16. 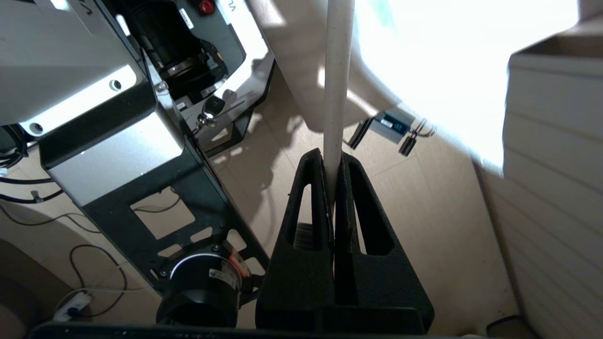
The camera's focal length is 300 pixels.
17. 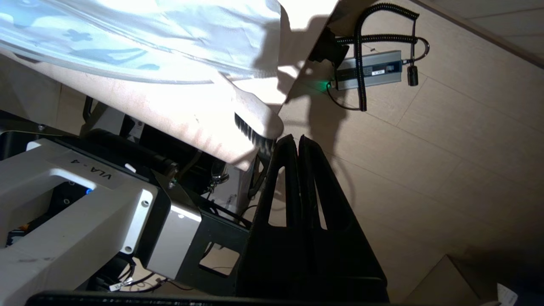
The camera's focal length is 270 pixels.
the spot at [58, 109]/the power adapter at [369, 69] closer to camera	The power adapter at [369, 69]
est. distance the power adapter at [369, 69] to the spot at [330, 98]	0.170 m
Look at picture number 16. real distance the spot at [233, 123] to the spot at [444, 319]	1.398 m
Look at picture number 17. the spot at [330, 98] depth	1.050 m
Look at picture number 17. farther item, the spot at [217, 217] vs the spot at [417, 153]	The spot at [417, 153]
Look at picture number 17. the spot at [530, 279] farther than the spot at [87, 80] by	1.043 m
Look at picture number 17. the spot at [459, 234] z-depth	1.250 m
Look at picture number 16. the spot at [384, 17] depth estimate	0.212 m
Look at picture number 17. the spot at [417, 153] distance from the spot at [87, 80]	1.143 m
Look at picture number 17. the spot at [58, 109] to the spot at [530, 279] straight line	2.293 m
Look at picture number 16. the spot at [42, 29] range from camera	0.206 m
